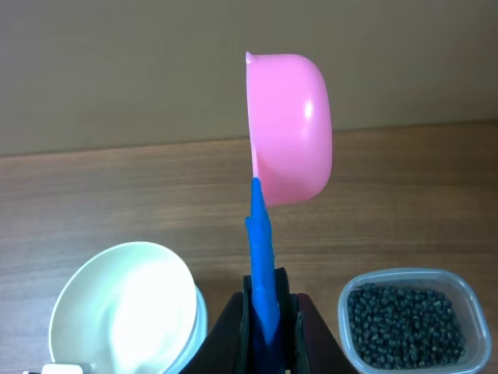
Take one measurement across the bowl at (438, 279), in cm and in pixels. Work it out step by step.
True size ≈ 16.3 cm
Edge pixels: (338, 321), (485, 321)
Size in pixels = 485 - 338 = 147 px
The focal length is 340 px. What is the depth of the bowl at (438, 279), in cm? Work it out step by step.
Depth = focal length * true size / size in pixels = 340 * 16.3 / 147 = 37.7 cm
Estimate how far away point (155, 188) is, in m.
0.591
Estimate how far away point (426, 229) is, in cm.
51.7
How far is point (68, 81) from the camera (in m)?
0.513
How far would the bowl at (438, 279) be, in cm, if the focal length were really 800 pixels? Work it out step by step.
Depth = focal length * true size / size in pixels = 800 * 16.3 / 147 = 88.7 cm
